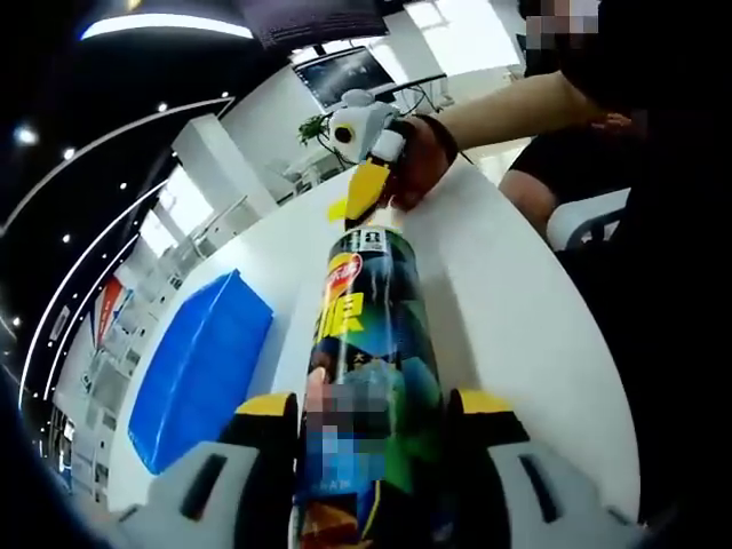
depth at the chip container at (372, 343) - 95 mm
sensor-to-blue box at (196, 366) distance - 152 mm
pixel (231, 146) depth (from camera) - 3380 mm
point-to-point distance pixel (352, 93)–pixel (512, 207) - 228 mm
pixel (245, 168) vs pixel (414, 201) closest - pixel (414, 201)
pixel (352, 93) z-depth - 228 mm
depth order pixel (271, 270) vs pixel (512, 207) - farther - pixel (271, 270)
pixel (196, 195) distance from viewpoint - 3809 mm
